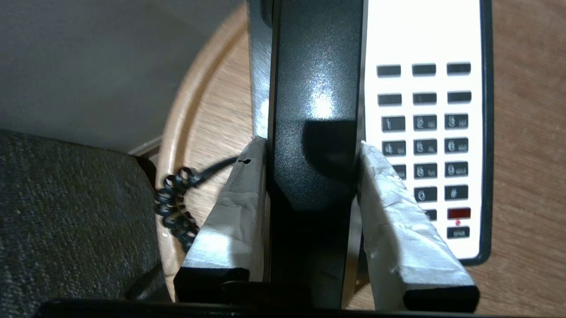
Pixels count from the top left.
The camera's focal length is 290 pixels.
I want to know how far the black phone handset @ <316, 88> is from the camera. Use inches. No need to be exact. I'd estimate 3 in.
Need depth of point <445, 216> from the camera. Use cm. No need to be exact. It's roughly 18 cm from the lens.
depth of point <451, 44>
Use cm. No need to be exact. 18 cm.
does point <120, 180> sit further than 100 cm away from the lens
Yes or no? No
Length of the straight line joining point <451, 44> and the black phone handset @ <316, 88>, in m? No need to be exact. It's about 0.15 m.
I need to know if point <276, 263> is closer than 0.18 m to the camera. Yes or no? Yes
